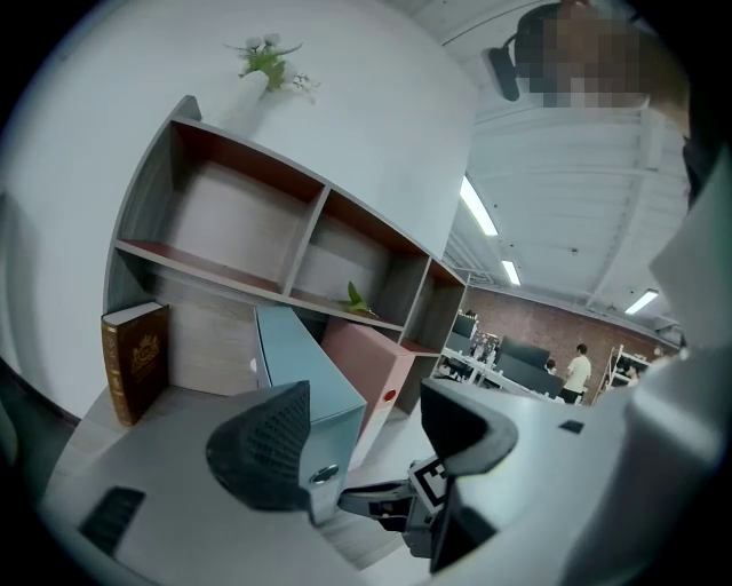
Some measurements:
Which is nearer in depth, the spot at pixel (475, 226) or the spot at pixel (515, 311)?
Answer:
The spot at pixel (475, 226).
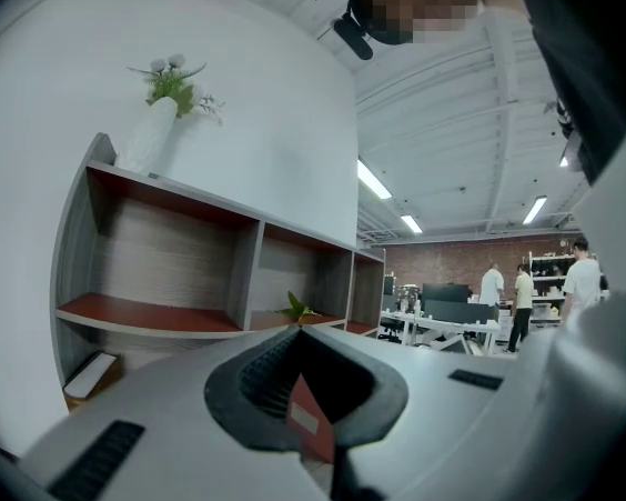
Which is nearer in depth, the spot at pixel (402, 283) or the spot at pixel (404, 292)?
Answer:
The spot at pixel (404, 292).
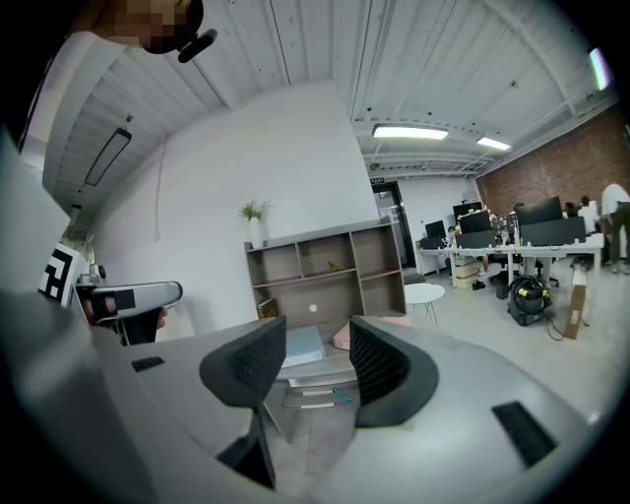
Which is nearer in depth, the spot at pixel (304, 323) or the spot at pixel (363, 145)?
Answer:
The spot at pixel (304, 323).
